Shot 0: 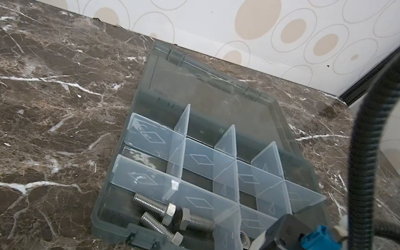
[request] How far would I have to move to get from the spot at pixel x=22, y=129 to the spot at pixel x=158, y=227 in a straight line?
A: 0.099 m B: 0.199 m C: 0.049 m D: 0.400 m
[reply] B
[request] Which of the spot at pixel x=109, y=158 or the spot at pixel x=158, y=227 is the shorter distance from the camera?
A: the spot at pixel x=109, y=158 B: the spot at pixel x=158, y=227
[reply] B
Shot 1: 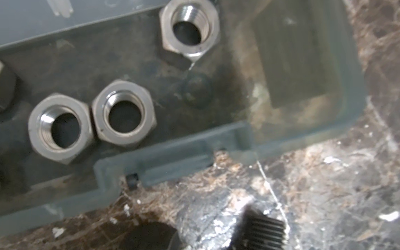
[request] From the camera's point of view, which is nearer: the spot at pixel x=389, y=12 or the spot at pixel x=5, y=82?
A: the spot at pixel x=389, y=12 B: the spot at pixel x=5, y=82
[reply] B
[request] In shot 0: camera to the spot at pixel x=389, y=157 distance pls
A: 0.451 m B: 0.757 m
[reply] B
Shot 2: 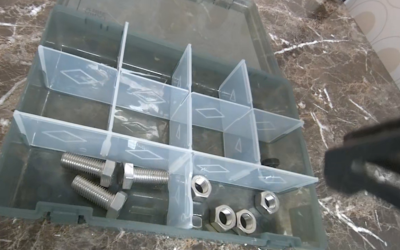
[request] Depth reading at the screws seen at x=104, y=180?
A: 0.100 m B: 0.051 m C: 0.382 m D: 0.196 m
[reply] D
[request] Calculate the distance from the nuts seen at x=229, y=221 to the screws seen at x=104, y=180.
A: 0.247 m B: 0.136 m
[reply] B
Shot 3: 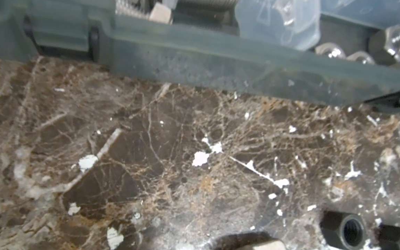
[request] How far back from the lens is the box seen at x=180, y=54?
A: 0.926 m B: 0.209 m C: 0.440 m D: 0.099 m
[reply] D
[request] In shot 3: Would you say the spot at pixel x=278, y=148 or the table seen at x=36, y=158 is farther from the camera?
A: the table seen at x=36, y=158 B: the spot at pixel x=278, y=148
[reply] B
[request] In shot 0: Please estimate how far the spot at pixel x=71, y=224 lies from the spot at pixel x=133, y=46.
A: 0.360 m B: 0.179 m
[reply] A
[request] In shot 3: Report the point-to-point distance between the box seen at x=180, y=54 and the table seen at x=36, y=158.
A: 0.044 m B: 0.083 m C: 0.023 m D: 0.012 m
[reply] B
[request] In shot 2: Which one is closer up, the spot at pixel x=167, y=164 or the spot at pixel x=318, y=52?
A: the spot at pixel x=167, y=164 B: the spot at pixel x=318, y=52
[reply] A
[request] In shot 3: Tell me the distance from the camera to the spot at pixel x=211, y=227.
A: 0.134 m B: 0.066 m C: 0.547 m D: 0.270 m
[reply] A
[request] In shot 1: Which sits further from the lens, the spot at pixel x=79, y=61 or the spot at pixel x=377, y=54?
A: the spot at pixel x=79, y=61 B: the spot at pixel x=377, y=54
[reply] B
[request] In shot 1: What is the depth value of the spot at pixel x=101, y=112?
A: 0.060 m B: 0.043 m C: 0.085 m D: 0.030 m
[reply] C
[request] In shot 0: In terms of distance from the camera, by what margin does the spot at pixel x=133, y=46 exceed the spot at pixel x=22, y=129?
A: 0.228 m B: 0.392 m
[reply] A
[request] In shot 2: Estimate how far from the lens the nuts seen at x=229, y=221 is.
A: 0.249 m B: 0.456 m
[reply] A
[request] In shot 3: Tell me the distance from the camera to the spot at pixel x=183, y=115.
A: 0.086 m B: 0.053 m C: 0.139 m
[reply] C
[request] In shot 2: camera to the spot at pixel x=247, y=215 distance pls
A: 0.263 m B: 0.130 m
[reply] A
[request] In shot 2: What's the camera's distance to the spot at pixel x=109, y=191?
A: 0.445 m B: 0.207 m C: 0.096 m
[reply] B
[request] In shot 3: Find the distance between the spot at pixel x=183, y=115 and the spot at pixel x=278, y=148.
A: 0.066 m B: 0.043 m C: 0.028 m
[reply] A
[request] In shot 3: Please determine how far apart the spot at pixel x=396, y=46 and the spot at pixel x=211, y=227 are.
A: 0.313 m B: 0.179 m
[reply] B
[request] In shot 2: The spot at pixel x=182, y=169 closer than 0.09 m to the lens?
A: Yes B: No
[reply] B
